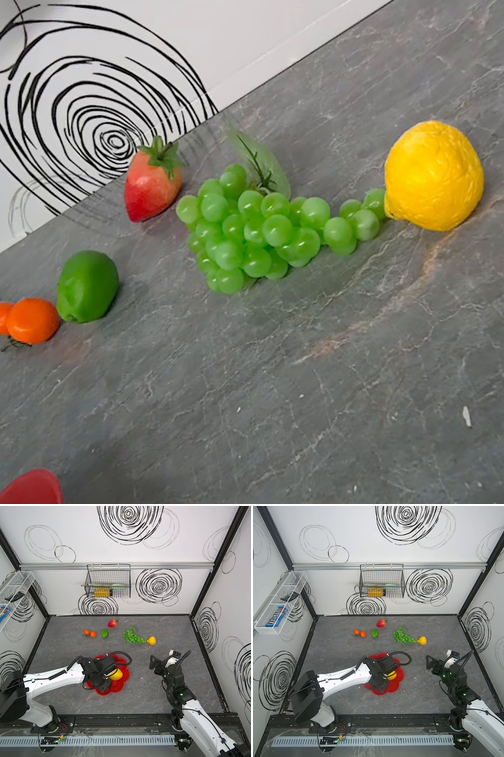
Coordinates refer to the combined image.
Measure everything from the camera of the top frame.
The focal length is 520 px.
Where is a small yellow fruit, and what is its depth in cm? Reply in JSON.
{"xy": [433, 176], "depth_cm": 27.3}
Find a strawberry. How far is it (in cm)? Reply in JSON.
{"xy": [152, 186], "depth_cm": 49.0}
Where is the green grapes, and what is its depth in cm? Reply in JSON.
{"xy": [268, 232], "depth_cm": 31.4}
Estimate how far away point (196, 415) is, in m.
0.338
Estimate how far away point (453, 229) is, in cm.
29.4
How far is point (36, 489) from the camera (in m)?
0.310
